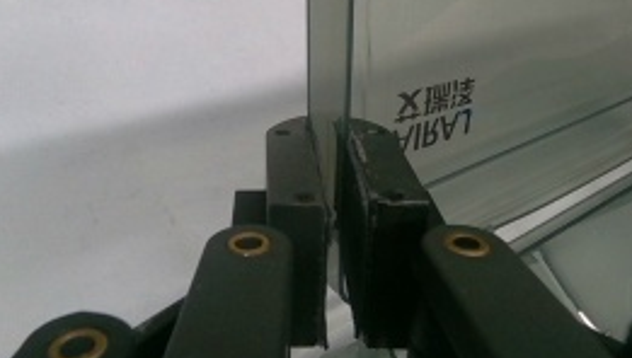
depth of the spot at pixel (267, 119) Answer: 17.0 cm
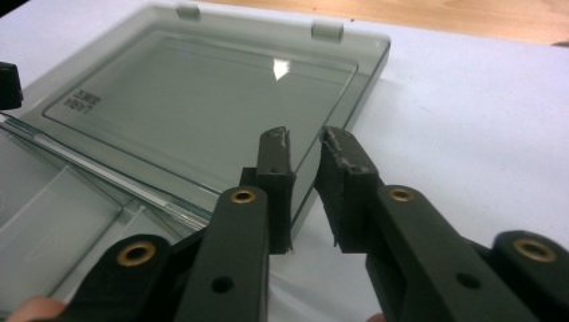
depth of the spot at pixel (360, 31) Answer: 21.6 cm
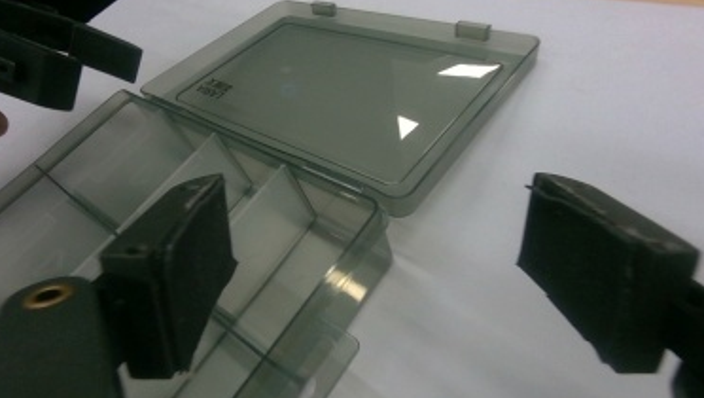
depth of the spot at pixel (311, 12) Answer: 32.0 cm
